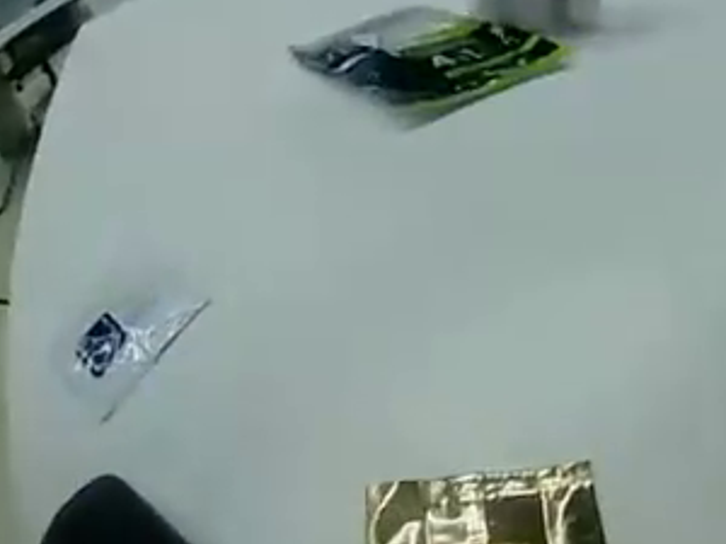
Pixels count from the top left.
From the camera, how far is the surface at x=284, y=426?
approximately 5.8 inches
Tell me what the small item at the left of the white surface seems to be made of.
It seems to be made of clear plastic, with a dark blue printed mark.
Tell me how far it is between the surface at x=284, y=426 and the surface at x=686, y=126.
approximately 9.0 inches
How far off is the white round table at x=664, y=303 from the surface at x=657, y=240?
approximately 1.2 inches
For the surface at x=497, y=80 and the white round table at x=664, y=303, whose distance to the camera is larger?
the surface at x=497, y=80
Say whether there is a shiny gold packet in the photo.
Yes, a shiny gold packet is partly visible at the bottom edge.
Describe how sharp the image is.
The image is rather blurry and low in detail, especially toward the top.
